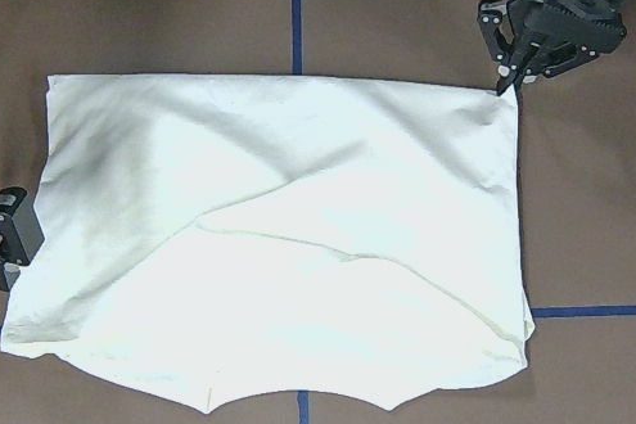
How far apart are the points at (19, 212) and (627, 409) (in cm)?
55.1
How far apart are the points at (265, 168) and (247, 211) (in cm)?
5.3
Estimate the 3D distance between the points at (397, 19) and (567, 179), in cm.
25.6
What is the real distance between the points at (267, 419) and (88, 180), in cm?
28.6
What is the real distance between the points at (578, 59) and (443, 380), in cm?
34.0
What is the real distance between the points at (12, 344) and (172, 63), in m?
0.336
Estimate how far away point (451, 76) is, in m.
0.956
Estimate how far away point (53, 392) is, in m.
0.797
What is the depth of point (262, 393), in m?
0.806
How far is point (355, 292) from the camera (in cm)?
83.7
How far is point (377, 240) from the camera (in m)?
0.856
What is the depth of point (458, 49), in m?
0.966
